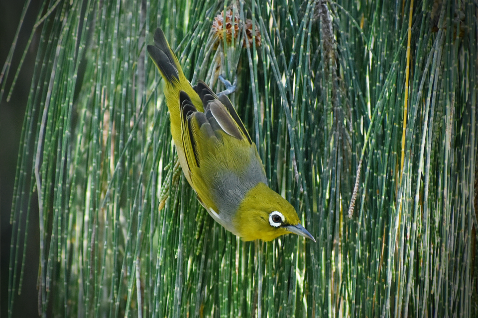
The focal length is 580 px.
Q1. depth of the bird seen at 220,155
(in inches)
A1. 10.0

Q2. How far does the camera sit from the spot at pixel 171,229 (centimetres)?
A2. 21.5

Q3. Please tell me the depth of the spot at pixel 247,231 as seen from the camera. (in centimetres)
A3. 21.5

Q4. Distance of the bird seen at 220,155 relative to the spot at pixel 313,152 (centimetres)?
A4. 5.4

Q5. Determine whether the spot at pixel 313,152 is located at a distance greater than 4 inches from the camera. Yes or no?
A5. yes

